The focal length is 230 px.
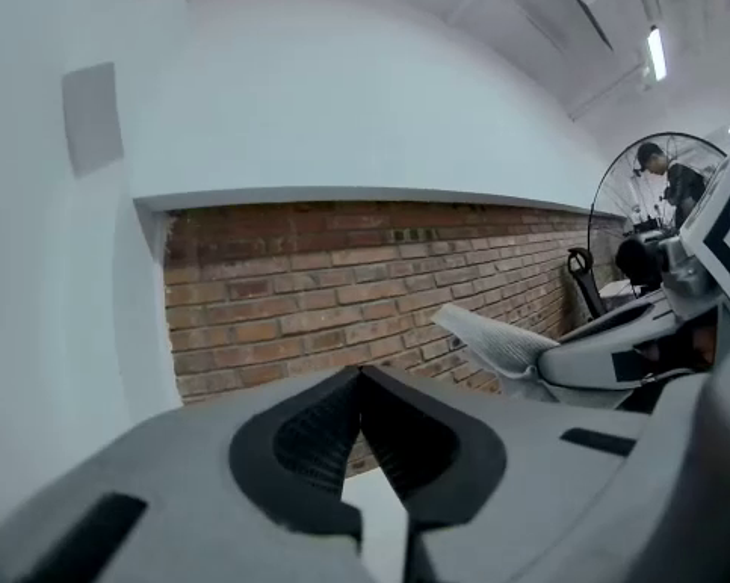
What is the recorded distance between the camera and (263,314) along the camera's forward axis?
1.935 feet

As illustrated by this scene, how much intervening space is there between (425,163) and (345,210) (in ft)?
1.014

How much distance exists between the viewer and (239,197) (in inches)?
19.42

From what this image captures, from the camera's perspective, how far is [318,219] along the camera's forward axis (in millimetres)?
671

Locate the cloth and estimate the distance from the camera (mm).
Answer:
(490, 336), 163 mm

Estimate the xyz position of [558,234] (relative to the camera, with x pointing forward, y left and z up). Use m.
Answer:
(1.286, -1.352, 0.350)

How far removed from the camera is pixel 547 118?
131.6 cm

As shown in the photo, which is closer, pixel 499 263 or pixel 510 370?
pixel 510 370

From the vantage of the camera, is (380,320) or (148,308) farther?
(380,320)

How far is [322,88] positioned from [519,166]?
99.1cm

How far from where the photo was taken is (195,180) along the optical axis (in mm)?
407

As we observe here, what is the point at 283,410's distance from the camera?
7.2cm

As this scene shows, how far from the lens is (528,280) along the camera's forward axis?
1.050m

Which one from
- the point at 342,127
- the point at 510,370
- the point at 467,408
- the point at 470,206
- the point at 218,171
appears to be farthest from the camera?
the point at 470,206

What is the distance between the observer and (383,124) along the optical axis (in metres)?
0.609

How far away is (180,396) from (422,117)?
1.175 m

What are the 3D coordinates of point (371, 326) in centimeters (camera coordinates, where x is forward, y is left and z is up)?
(70.2, -1.9, -10.9)

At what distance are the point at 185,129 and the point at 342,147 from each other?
0.424 meters
